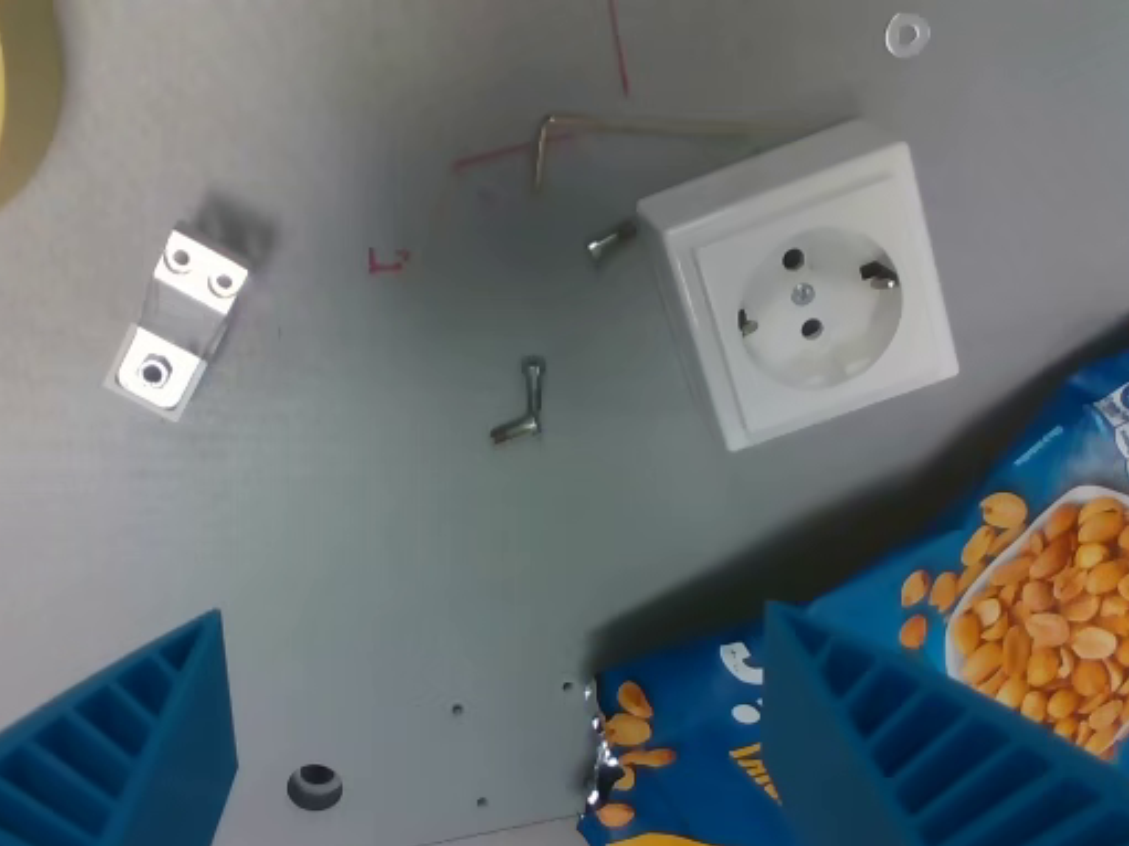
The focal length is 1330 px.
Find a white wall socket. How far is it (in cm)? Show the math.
Pixel: (798, 277)
Edges: (761, 155), (848, 410)
Size in pixels = sqrt((848 - 761)**2 + (410 - 155)**2) = 269 px
Physical size ~ 7.1 cm
Depth = focal length * physical size / size in pixels = 1330 * 7.1 / 269 = 35.1 cm
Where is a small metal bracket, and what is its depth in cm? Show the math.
Pixel: (184, 319)
Edges: (143, 310), (220, 344)
Size in pixels = sqrt((220 - 143)**2 + (344 - 310)**2) = 84 px
Physical size ~ 2.1 cm
Depth = focal length * physical size / size in pixels = 1330 * 2.1 / 84 = 33.2 cm
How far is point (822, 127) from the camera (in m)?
0.357
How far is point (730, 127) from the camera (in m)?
0.356
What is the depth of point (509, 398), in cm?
38.7
